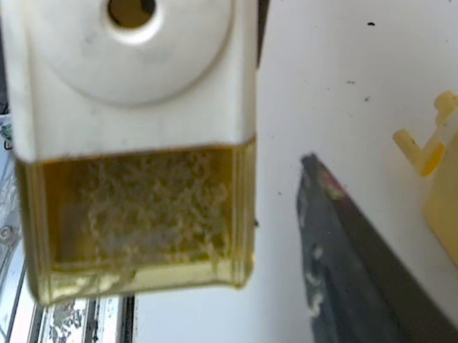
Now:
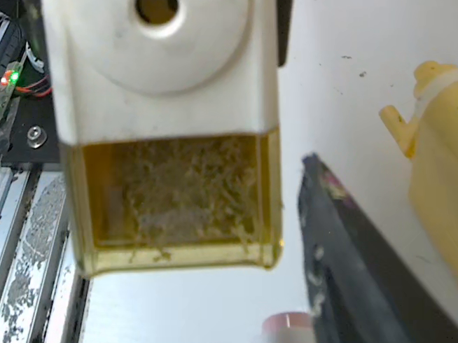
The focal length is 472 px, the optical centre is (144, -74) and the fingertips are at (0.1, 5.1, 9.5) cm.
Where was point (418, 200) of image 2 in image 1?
[432, 213]
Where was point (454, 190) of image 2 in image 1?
out of view
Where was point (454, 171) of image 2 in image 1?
out of view
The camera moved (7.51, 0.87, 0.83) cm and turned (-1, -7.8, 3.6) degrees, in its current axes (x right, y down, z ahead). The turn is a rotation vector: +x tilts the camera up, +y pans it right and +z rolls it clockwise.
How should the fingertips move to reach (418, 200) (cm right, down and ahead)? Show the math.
Match in image 1: (432, 213)
Lens distortion: small
Corrected for the turn = (432, 213) rotated by (1, 7.8, -3.6) degrees = (545, 208)
Parallax in x = 545 - 418 = 127 px
Pixels from centre = 545 - 144 = 401 px
Depth = (focal length · move right - pixels from centre · move ahead) / parallax = (472 · 7.51 - 401 · 0.83) / 127 = (3544.72 - 332.83) / 127 = 3211.89 / 127 = 25.3 cm
Right of the camera ≈ 14.7 cm
Down from the camera ≈ 13.8 cm
From the fingertips = (right, down, depth) - fingertips = (14.7, 13.8, 25.3) - (0.1, 5.1, 9.5) = (14.6, 8.7, 15.8) cm
Between the fingers? no
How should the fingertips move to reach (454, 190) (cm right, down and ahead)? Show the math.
Match in image 1: out of view, so can't triangulate
Estimated depth ≈ 21.3 cm
Right of the camera ≈ 14.0 cm
Down from the camera ≈ 11.2 cm
From the fingertips = (right, down, depth) - fingertips = (14.0, 11.2, 21.3) - (0.1, 5.1, 9.5) = (13.9, 6.1, 11.8) cm
Between the fingers? no
